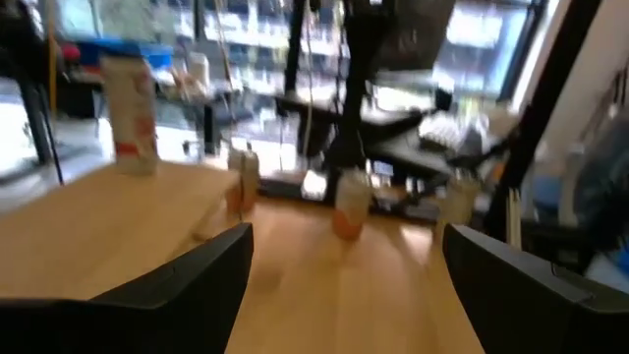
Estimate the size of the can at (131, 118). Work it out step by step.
True size: about 15.4 cm
Edge pixels: (125, 57), (138, 174)
Apparent size = sqrt((138 - 125)^2 + (174 - 57)^2) = 118 px
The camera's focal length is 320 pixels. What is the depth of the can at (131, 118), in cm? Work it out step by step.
Depth = focal length * true size / apparent size = 320 * 15.4 / 118 = 41.8 cm
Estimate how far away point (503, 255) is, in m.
0.078
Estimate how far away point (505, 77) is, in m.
3.455
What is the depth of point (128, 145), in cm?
42.5
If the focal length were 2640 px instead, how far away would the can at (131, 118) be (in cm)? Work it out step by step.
Depth = focal length * true size / apparent size = 2640 * 15.4 / 118 = 344.5 cm
